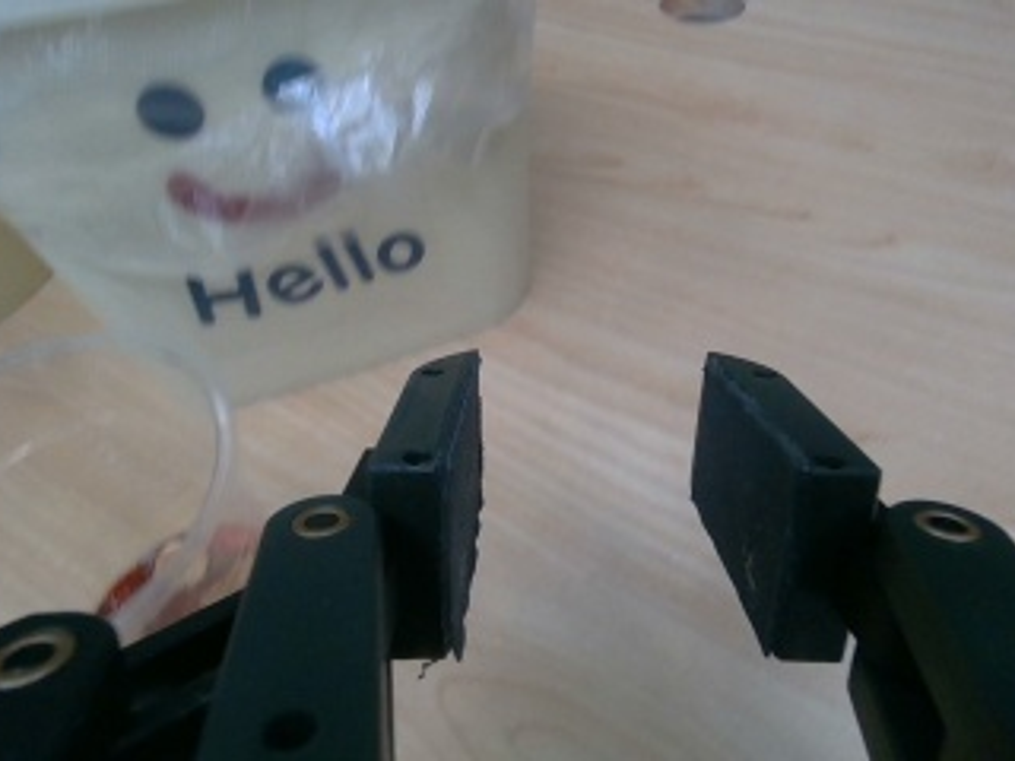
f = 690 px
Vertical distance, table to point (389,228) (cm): 5.9
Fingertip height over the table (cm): 9.3
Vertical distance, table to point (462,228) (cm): 5.0
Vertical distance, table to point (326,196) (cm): 7.5
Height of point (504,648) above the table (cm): 0.0
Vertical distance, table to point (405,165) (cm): 7.8
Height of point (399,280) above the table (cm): 3.8
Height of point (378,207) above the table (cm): 6.7
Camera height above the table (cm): 18.5
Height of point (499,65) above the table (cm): 9.8
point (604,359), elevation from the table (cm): 0.0
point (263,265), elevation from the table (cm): 5.8
